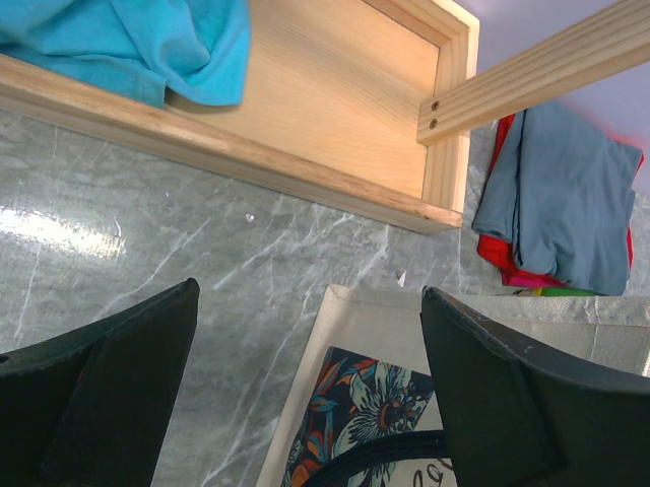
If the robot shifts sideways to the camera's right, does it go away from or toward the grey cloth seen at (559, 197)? toward
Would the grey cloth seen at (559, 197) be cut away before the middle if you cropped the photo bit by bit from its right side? yes
